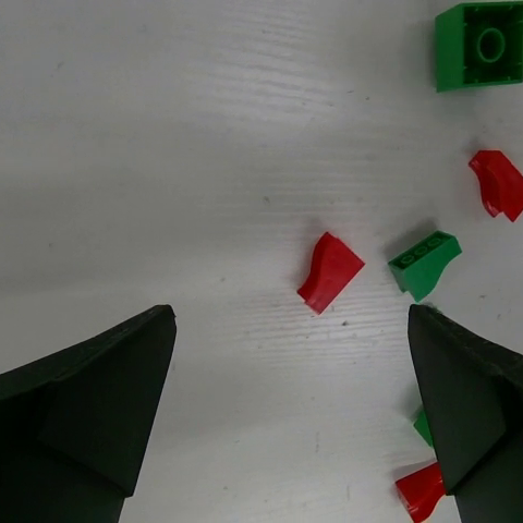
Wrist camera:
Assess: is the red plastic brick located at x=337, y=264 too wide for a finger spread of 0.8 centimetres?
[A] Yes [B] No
A
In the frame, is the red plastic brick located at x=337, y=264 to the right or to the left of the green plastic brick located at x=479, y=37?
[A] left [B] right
A
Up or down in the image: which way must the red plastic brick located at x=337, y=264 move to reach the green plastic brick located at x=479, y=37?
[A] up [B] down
A
